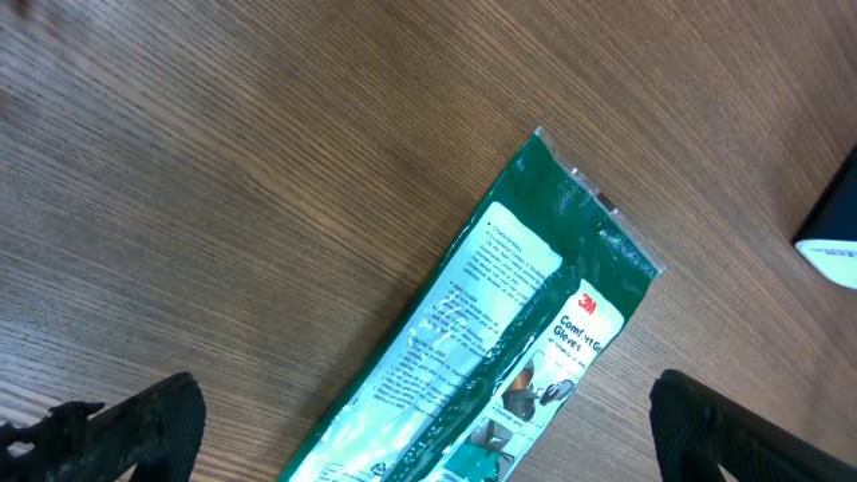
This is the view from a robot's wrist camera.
Q: need to line the fingers up with the package seen at [522, 307], which way, left or right?
A: right
Q: How far forward is the package seen at [522, 307], measured from the fingertips along where the gripper points in cm? Leave out the unit.
A: 12.4
